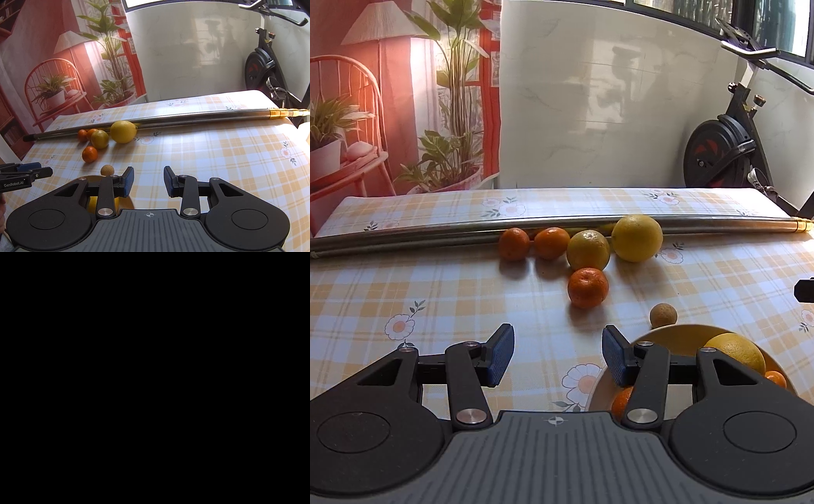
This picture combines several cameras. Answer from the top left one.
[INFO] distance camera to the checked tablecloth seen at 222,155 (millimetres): 255
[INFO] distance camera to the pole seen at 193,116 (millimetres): 333
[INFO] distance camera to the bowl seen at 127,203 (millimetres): 209
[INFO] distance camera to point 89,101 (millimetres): 1001
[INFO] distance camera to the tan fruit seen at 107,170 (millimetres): 272
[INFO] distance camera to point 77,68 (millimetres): 837
